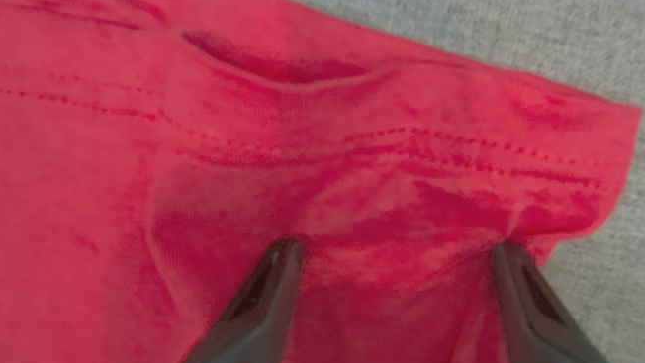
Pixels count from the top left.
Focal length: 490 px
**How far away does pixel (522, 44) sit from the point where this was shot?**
11 centimetres

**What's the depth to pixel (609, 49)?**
10 centimetres

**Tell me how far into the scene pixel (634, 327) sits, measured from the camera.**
10 centimetres

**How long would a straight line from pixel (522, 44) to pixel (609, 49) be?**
2 centimetres

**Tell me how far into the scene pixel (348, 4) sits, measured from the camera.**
12 centimetres

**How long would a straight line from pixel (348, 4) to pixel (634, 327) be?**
10 centimetres

